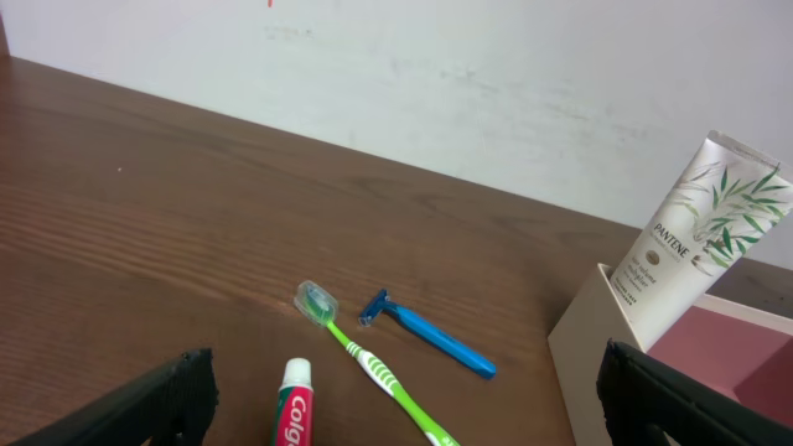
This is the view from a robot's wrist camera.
Q1. My camera shows the red toothpaste tube seen at (295,392); should I move up or down in this frame to point straight at it?
A1. Down.

Q2. Does the blue razor handle seen at (425,330) lie left or right of the jaws?
A2. Right.

Q3. What's the distance between the gripper's fingertips and the white tube seen at (727,200)?
A3. 249 millimeters.

Q4. After going 300 millimeters forward, am I still short of the blue razor handle seen at (425,330)?
A4. No.

Q5. Say how far the tool tip is from the toothbrush seen at (315,302).
A5. 231 millimeters.

Q6. How far does the red toothpaste tube seen at (295,392) sit to either side of the jaws?
A6. Left: 62 millimeters.

Q7. By how much should the gripper move forward to bring its tips level with the red toothpaste tube seen at (295,392)?
A7. 100 millimeters.

